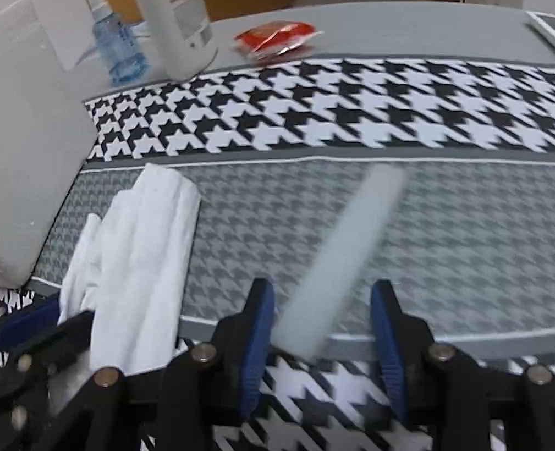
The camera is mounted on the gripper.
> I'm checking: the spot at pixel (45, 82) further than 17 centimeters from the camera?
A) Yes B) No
A
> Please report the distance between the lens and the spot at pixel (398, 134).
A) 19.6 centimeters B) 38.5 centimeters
A
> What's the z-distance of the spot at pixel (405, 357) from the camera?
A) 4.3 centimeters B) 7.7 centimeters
B
